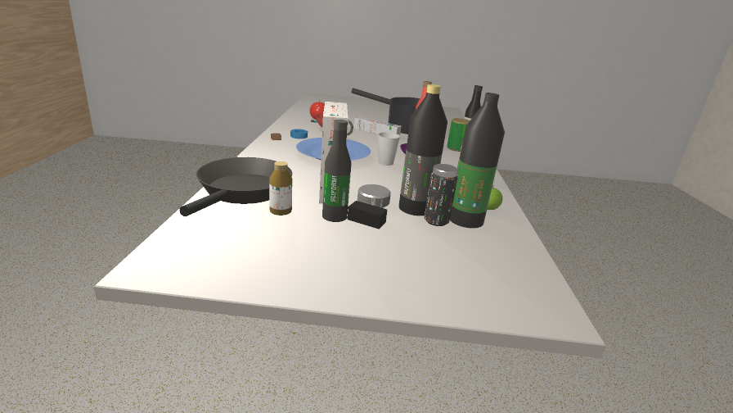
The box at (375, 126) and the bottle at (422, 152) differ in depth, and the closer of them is the bottle.
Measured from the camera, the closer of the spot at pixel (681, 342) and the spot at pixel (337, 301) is the spot at pixel (337, 301).
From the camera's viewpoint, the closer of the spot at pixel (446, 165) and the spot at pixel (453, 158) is the spot at pixel (446, 165).
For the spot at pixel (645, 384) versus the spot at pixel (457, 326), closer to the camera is the spot at pixel (457, 326).
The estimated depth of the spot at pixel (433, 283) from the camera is 81 cm.
